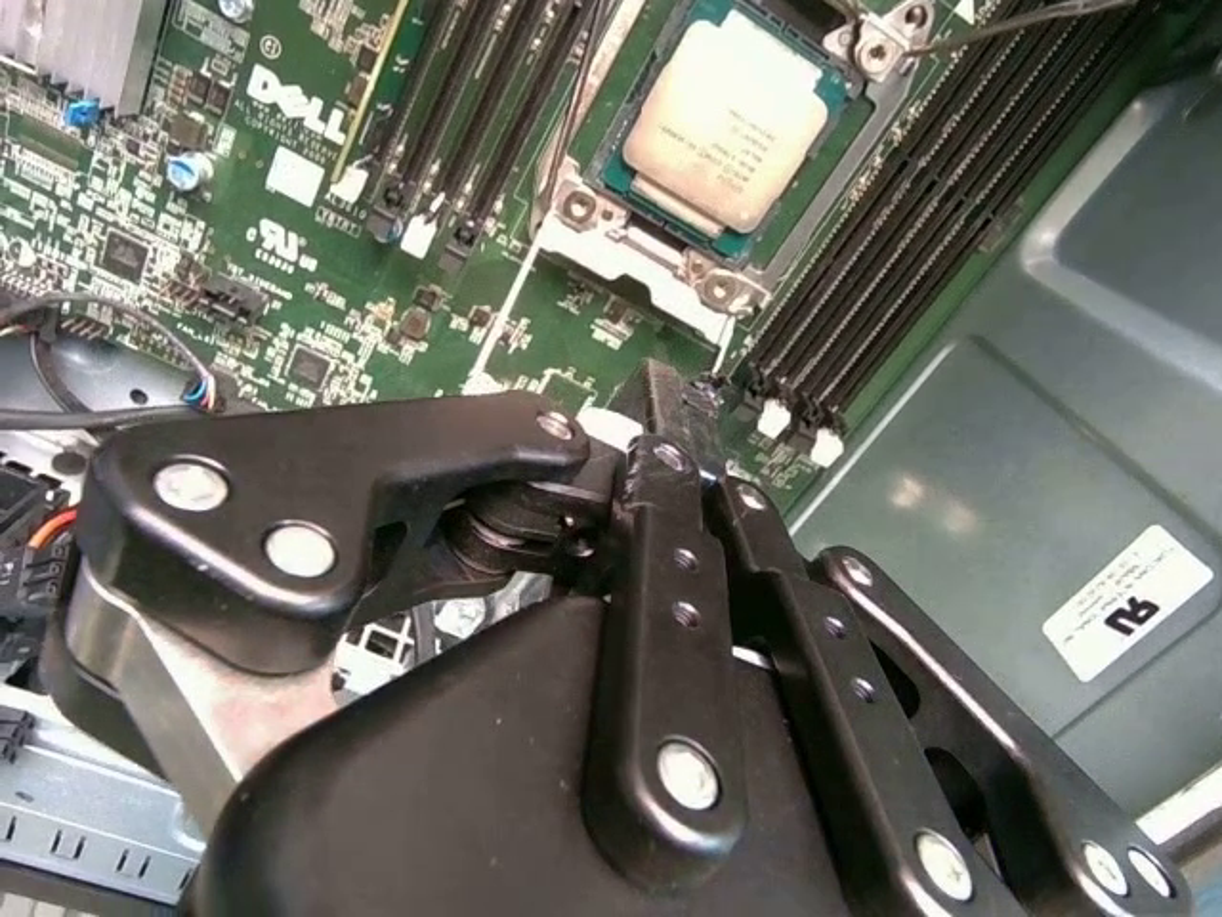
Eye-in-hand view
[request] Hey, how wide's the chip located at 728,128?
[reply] 0.043 metres
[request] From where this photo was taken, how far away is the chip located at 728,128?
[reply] 0.194 metres
